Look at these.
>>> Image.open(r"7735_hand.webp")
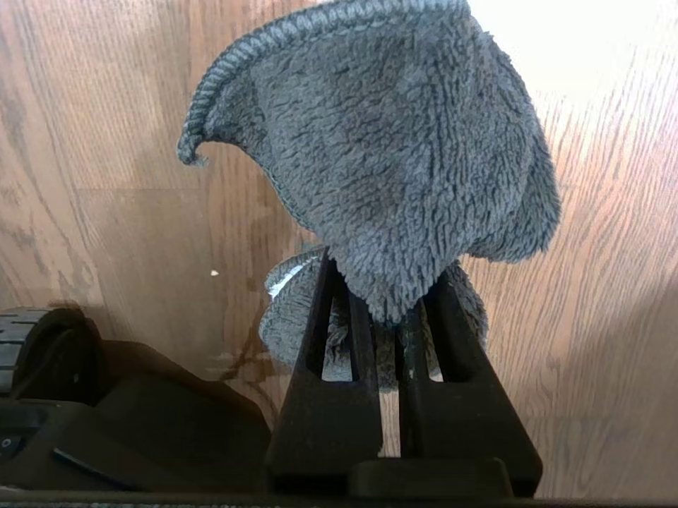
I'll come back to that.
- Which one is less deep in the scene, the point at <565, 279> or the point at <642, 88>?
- The point at <642, 88>
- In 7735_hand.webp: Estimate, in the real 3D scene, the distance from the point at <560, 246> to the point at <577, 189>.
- Approx. 6.2 cm
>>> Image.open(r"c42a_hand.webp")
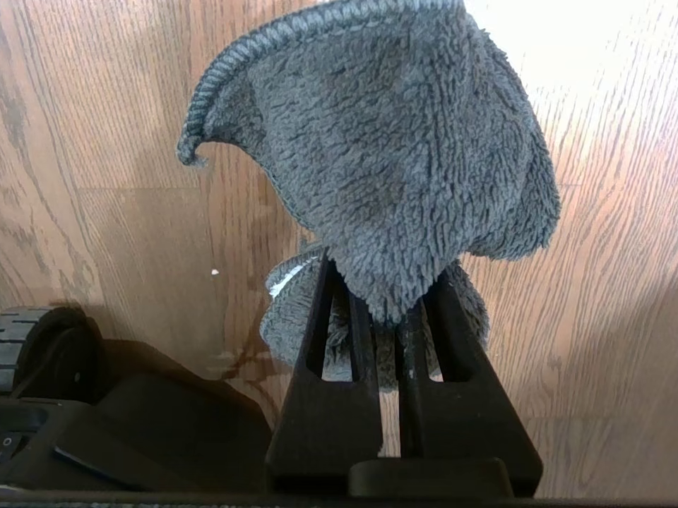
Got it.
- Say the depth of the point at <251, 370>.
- Approx. 54.3 cm
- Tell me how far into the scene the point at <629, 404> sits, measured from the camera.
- Approx. 56.8 cm
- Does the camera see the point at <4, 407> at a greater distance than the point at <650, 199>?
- Nope
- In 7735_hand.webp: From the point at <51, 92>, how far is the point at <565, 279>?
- Approx. 53.9 cm
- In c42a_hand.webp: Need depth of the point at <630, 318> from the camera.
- Approx. 51.2 cm
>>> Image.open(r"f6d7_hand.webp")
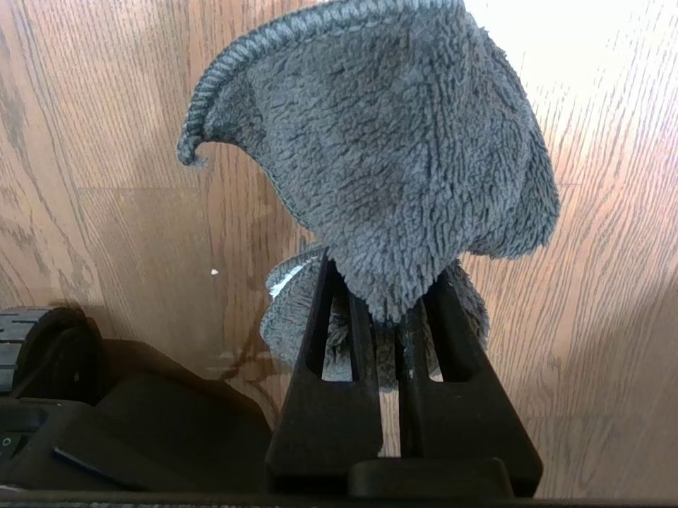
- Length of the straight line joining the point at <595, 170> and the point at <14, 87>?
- Approx. 54.5 cm
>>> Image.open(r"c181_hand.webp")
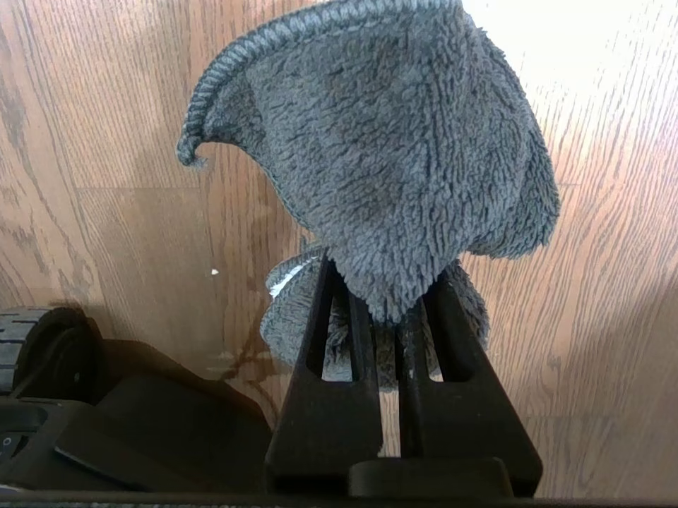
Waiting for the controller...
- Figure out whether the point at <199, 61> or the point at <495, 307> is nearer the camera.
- The point at <199, 61>
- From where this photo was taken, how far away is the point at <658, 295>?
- Approx. 49.8 cm
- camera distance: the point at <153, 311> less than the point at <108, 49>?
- Nope
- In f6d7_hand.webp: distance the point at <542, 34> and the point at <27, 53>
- Approx. 44.5 cm
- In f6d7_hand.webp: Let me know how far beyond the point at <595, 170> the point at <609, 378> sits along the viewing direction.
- Approx. 11.4 cm
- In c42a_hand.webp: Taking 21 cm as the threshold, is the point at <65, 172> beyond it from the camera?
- Yep
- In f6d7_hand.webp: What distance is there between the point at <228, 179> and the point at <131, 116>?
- Approx. 10.1 cm
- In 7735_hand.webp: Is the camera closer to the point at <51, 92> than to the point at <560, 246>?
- Yep
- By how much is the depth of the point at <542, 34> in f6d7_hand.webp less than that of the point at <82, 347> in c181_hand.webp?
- 11.0 cm
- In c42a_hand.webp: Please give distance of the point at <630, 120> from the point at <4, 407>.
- Approx. 57.6 cm
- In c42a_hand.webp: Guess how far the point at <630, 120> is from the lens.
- Approx. 41.6 cm
